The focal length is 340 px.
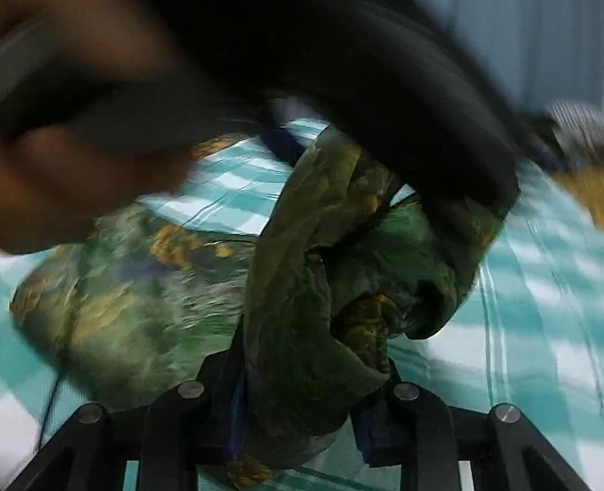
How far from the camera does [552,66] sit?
1.663 meters

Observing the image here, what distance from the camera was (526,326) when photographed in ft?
1.198

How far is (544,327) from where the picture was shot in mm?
362

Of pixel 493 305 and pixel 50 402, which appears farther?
pixel 493 305

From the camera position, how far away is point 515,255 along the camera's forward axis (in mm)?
550

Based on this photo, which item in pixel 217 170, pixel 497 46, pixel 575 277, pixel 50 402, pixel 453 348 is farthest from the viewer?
pixel 497 46

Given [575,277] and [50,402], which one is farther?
[575,277]

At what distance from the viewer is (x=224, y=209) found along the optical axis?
2.023ft

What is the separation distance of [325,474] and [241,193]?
57.5 centimetres

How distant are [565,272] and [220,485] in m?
0.638

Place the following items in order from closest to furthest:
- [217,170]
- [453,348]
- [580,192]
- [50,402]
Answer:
1. [50,402]
2. [453,348]
3. [217,170]
4. [580,192]

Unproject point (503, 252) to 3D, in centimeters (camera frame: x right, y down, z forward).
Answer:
(37.3, 1.6, 55.4)

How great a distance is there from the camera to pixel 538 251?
1.868ft

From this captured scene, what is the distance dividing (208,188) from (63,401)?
0.553 metres

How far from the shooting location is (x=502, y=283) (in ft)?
1.501

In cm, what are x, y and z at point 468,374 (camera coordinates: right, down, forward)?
(16.7, 13.0, 29.8)

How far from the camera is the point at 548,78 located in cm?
171.7

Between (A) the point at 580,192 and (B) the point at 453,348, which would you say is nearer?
(B) the point at 453,348

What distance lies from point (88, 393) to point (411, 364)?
298 mm

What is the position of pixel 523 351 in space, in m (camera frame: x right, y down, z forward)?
(0.258, 0.125, 0.323)

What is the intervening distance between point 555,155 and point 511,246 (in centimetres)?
181.9

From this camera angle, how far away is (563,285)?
0.457 meters

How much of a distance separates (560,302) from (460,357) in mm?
253
